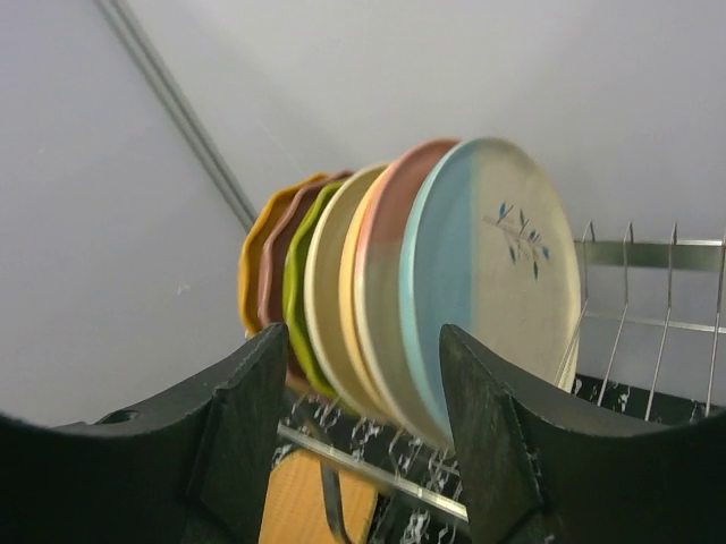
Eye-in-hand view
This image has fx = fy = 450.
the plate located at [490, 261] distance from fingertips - 6.0 in.
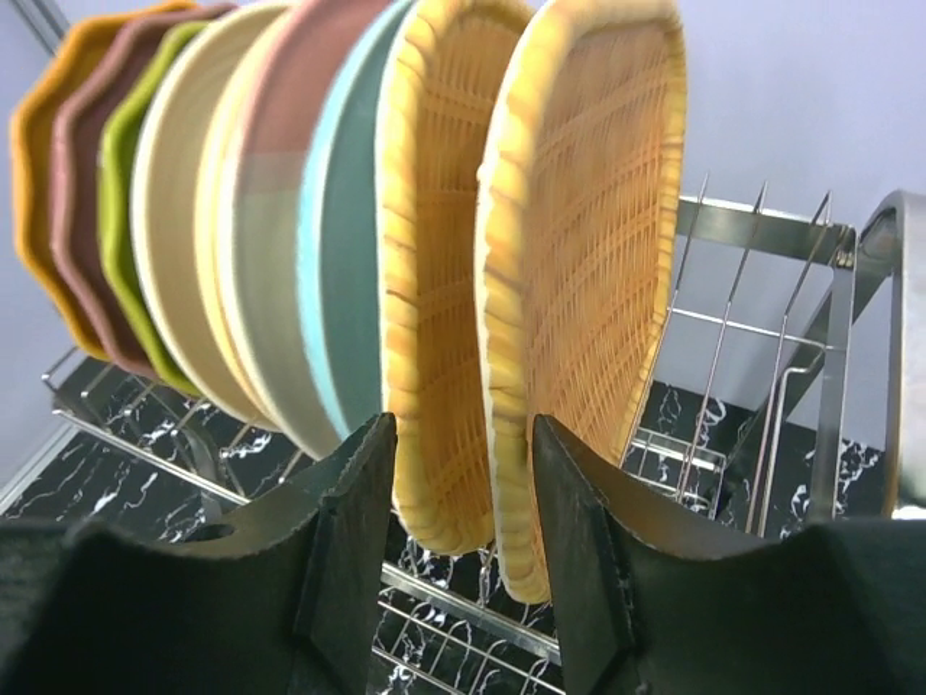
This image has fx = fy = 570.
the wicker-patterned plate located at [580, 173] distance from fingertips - 4.0 in.
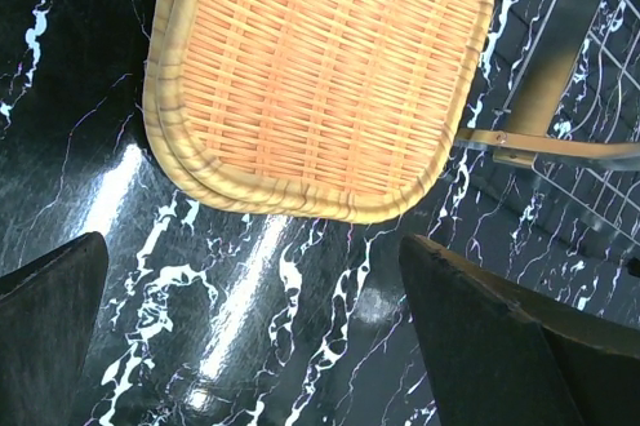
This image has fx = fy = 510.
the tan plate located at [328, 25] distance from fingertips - 7.1 in.
